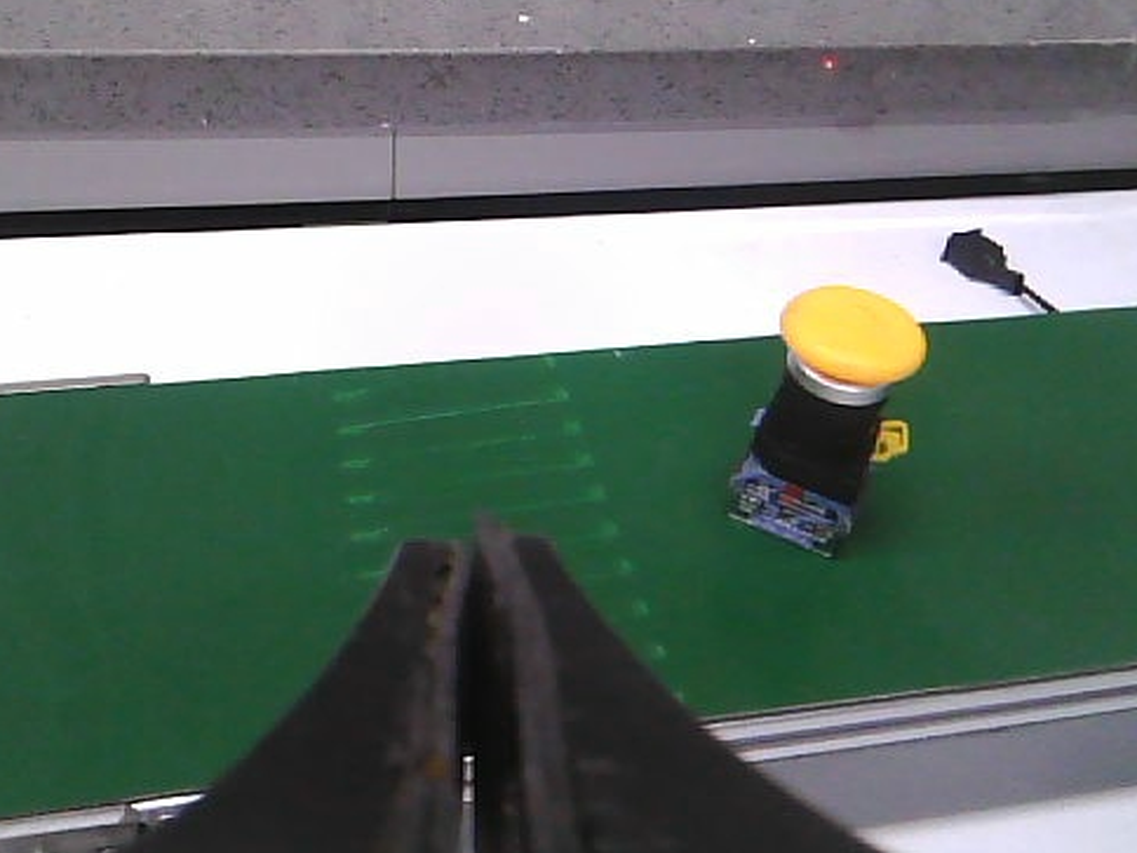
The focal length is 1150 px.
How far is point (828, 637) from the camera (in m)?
0.323
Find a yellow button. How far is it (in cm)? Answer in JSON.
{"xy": [856, 337], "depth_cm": 31.2}
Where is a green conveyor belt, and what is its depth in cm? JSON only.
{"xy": [111, 579], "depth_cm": 32.6}
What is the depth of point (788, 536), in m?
0.347
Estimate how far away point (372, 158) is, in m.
0.567
